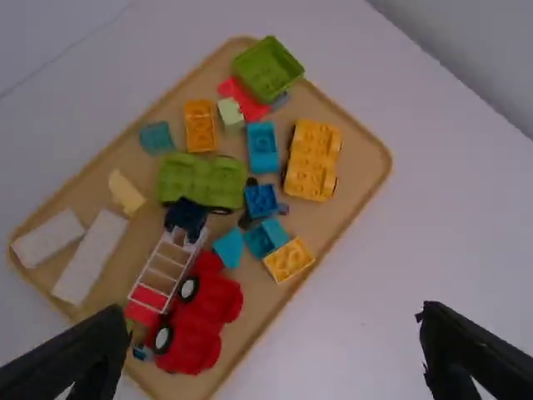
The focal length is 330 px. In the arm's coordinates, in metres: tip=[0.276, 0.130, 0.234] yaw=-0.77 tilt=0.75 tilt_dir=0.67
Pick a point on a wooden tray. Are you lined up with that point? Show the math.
Wooden tray: pixel (370, 200)
Going straight down, the gripper lands at: (246, 306)
Offset right in the image ≈ 0.148 m
Offset up in the image ≈ 0.121 m
Image right, in the arm's axes = (cos(yaw), sin(yaw)) = (cos(-0.77), sin(-0.77)) = (0.718, -0.696)
Image up, in the arm's axes = (-sin(yaw), cos(yaw)) = (0.696, 0.718)
Move = offset right × image right + offset up × image up = 0.148 × (0.718, -0.696) + 0.121 × (0.696, 0.718) = (0.190, -0.016) m
New position = tip + move = (0.276, 0.130) + (0.190, -0.016) = (0.466, 0.114) m
Length of the move = √(0.190² + (-0.016)²) = 0.191 m
Lined up (within 0.02 m)? 0.191 ≥ 0.02, so no
